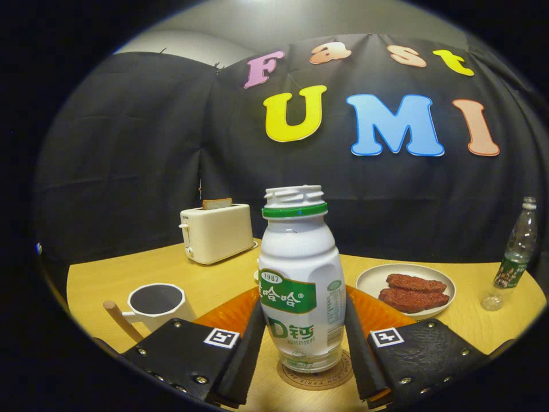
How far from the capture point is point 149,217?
1.067 meters

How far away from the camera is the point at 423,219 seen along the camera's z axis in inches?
20.64

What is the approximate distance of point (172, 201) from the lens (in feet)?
3.967

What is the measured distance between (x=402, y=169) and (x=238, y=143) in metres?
0.921

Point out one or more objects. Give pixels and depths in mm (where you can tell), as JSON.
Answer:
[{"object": "clear plastic bottle", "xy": [517, 252]}, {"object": "white cup", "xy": [156, 304]}, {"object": "white juice bottle", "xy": [302, 275], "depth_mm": 89}, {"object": "round brown coaster", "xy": [318, 379]}, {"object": "cream toaster", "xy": [217, 232], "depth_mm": 586}, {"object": "orange ribbed dish", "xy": [225, 315], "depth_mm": 92}]

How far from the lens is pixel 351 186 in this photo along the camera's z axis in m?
0.692

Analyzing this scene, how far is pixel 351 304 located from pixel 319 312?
26 mm

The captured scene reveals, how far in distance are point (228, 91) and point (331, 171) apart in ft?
3.768

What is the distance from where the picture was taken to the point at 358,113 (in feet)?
2.037

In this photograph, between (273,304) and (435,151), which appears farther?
(435,151)

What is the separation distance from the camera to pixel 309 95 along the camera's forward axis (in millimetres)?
751

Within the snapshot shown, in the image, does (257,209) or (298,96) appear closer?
(298,96)

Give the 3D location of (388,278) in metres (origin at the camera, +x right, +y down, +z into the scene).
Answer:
(0.245, 0.187, 0.329)

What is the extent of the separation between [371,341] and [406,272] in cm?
40.6

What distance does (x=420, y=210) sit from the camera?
528 millimetres

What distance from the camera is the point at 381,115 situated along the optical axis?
564 mm

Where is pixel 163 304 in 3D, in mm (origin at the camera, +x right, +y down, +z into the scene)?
(-178, 163, 207)

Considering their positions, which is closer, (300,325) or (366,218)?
(300,325)
